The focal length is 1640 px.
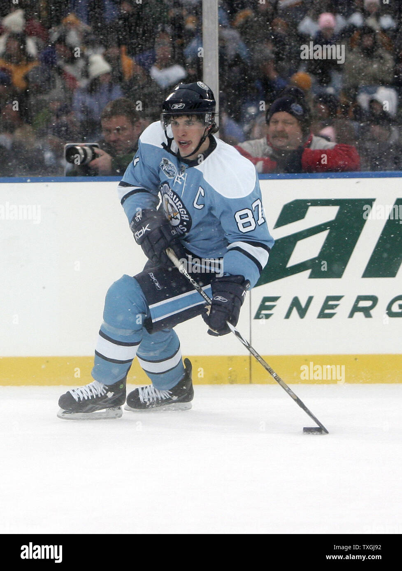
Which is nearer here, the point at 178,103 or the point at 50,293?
the point at 178,103

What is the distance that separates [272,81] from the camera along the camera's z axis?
7.86 meters

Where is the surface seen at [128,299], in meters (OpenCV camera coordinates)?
(-0.27, 0.05, 6.17)

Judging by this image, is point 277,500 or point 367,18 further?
point 367,18

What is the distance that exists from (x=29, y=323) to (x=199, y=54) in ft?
4.92

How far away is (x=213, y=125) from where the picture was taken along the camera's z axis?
625cm

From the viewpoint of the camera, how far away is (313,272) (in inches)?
302

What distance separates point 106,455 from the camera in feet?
16.7

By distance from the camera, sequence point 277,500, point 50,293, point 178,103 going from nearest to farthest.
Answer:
point 277,500, point 178,103, point 50,293

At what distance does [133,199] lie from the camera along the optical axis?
6477 millimetres

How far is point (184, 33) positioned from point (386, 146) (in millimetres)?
1103

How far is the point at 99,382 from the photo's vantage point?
6.29m

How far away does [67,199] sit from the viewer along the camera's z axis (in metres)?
7.65

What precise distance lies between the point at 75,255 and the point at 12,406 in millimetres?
1072

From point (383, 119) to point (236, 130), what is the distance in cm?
72

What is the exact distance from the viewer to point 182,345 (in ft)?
25.2

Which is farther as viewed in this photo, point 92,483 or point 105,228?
point 105,228

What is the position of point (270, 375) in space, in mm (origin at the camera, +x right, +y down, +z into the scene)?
(322, 419, 7652)

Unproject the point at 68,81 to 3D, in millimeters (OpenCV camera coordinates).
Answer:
(-636, -975, 7859)

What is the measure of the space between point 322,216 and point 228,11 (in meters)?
1.08

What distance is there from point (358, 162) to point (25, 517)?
4.33m

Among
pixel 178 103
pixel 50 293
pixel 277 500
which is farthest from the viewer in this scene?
pixel 50 293

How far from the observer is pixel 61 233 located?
7.64 m
